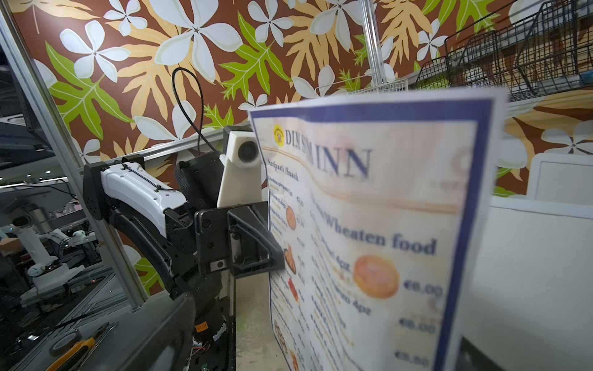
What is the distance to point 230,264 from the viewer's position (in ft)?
0.695

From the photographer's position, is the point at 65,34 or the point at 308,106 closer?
the point at 308,106

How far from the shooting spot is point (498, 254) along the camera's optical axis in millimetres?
223

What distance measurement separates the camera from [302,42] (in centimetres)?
72.6

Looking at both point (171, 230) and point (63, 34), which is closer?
point (171, 230)

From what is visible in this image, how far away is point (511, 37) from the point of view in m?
0.430

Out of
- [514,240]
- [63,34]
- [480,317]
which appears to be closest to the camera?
[514,240]

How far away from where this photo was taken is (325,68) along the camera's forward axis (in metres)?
0.763

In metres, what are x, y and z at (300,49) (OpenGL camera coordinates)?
(0.017, 0.441, -0.726)

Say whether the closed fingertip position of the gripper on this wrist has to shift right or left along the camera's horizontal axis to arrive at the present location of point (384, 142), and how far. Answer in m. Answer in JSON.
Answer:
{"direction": "right", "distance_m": 0.021}

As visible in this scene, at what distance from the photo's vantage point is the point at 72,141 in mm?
566

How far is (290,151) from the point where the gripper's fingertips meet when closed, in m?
0.068

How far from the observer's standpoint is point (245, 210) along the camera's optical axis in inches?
8.40

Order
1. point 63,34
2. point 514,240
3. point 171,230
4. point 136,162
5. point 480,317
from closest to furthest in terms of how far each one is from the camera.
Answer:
point 514,240 → point 480,317 → point 171,230 → point 136,162 → point 63,34

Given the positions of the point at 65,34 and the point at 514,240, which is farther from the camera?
the point at 65,34

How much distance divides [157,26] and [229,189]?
2.129 ft

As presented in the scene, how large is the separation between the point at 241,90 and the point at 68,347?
816 mm

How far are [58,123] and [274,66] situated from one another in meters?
0.617

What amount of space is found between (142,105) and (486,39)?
894 millimetres

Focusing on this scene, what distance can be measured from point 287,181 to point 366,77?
0.846 m

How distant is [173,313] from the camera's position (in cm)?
7.7

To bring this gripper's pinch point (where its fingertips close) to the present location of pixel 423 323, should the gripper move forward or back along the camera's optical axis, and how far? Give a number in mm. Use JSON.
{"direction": "back", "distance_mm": 41}

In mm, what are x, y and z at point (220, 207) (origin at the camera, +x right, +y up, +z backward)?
(-76, -22, -213)

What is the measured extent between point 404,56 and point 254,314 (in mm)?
852

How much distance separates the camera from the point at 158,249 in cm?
40.3

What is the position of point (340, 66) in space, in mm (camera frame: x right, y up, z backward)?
(170, 412, -780)

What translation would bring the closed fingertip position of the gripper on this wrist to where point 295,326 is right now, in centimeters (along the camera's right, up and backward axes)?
(-0.1, -4.7, -5.9)
